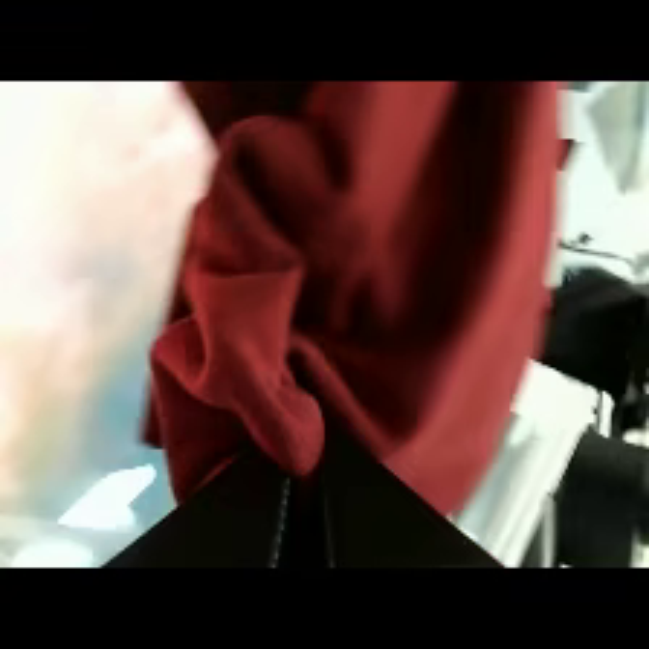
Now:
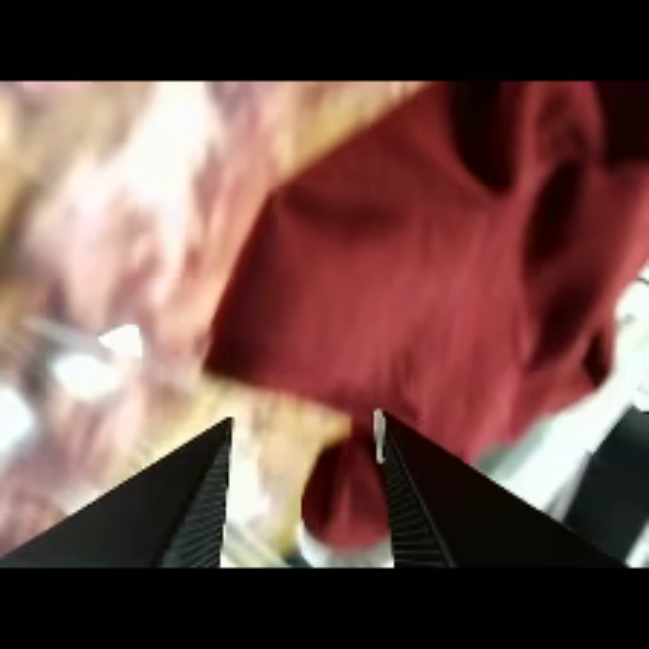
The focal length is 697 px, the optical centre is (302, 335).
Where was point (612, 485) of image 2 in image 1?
[591, 517]
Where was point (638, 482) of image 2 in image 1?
[613, 508]
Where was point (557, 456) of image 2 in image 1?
[522, 509]
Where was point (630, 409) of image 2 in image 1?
[586, 435]
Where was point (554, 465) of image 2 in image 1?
[522, 519]
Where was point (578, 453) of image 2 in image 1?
[543, 499]
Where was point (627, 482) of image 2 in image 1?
[602, 511]
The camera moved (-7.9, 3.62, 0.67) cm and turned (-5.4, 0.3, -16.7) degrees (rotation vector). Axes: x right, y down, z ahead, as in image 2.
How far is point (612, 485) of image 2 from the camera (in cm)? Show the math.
Same point in image 1: (591, 517)
Lens distortion: small
With the camera's turn undone = (591, 517) rotated by (5.4, -0.3, 16.7) degrees = (526, 521)
Shift in x = 526 - 612 = -86 px
Pixels from centre = 526 - 302 = 224 px
Depth = (focal length * move right - pixels from centre * move ahead) / shift = (697 * (-7.9) - 224 * 0.67) / (-86) = (-5506.3 - 150.08) / (-86) = -5656.38 / (-86) = 65.8 cm
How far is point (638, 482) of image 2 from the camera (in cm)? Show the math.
Same point in image 1: (613, 508)
Lens distortion: small
With the camera's turn undone = (613, 508) rotated by (5.4, -0.3, 16.7) degrees = (549, 519)
Shift in x = 549 - 638 = -89 px
Pixels from centre = 549 - 302 = 247 px
Depth = (focal length * move right - pixels from centre * move ahead) / shift = (697 * (-7.9) - 247 * 0.67) / (-89) = (-5506.3 - 165.49) / (-89) = -5671.79 / (-89) = 63.7 cm
